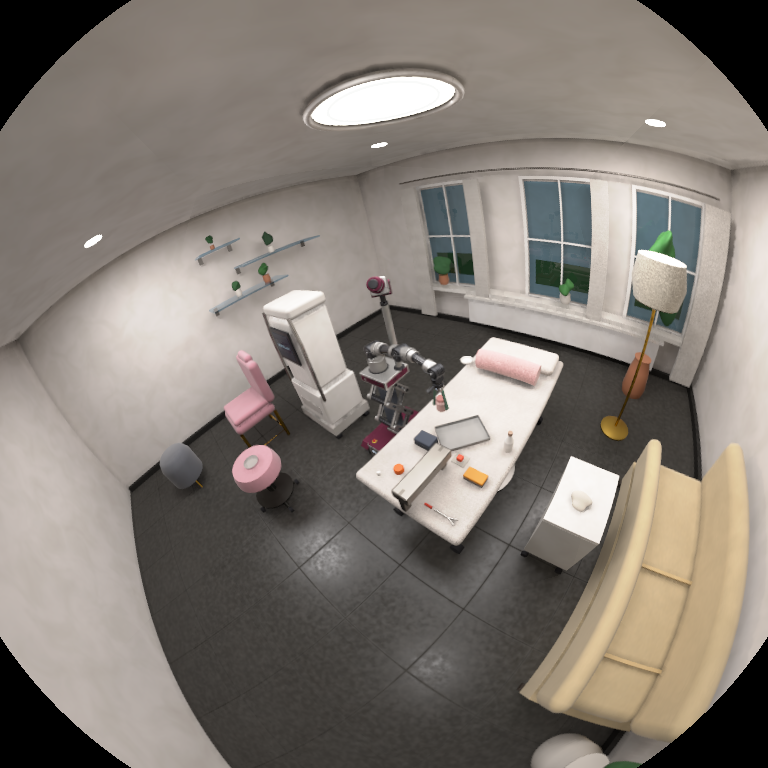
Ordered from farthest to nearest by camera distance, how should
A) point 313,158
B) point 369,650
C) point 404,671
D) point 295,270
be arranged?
point 295,270, point 313,158, point 369,650, point 404,671

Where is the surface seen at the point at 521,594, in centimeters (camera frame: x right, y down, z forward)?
(99.4, 152.2, 142.2)

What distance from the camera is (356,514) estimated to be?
2.32m

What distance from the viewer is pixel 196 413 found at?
366.1 cm

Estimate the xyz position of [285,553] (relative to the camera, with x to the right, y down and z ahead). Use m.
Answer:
(-0.891, 1.534, 2.076)

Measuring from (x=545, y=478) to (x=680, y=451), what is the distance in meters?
1.80

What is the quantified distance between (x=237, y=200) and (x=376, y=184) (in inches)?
98.71

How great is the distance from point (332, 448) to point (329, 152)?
10.859ft

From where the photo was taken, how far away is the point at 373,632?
1435 mm

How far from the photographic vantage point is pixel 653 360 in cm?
238.7

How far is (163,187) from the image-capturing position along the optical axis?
120.9cm

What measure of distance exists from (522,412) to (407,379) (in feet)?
6.67

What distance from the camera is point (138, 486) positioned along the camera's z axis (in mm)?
2993

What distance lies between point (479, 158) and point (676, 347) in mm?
3748

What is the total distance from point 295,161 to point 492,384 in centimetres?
299.8

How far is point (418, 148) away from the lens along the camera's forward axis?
9.146ft

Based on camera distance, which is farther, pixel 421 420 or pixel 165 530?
pixel 165 530

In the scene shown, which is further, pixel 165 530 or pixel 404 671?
pixel 165 530

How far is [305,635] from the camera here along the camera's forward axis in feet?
4.74

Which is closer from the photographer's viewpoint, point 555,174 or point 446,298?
point 555,174

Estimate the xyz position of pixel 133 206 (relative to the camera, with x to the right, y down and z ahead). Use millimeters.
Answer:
(-1903, -1348, 1165)

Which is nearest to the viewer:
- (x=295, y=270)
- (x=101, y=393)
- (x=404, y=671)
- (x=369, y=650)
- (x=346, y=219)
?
(x=404, y=671)

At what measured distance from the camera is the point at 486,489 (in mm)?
1491
